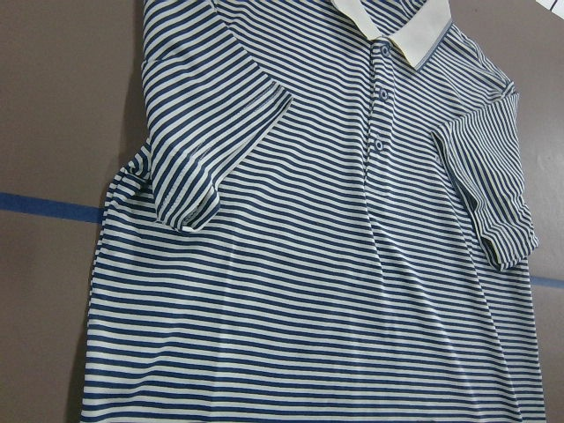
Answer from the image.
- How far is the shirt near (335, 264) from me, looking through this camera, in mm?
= 334
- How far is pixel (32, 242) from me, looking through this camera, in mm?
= 237
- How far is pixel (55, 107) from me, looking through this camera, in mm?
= 255
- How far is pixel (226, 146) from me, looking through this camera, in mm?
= 296
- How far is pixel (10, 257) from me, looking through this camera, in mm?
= 230
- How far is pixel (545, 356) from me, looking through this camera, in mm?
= 459
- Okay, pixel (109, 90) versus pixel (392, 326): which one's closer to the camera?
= pixel (109, 90)
